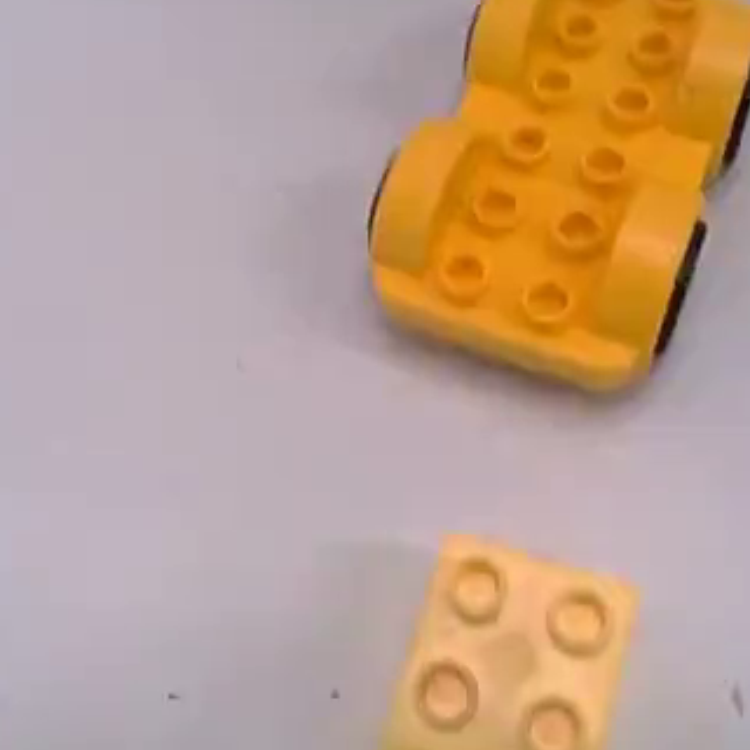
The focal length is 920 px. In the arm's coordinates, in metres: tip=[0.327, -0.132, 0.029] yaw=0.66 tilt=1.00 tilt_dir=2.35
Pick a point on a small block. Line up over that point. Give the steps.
Small block: pixel (509, 708)
Where the gripper would land: (461, 699)
Gap right in the image: about 0.007 m
Gap up in the image: about -0.001 m
Image right, in the arm's axes = (cos(yaw), sin(yaw)) = (cos(0.66), sin(0.66)) = (0.790, 0.613)
Image up, in the arm's axes = (-sin(yaw), cos(yaw)) = (-0.613, 0.790)
Move = gap right * image right + gap up * image up = 0.007 * (0.790, 0.613) + (-0.001) * (-0.613, 0.790) = (0.006, 0.004) m
Target = tip + move = (0.327, -0.132) + (0.006, 0.004) = (0.333, -0.128) m
Length of the move = sqrt(0.006^2 + 0.004^2) = 0.007 m
Lined up to begin with (within 0.02 m)? 0.007 < 0.02, so yes
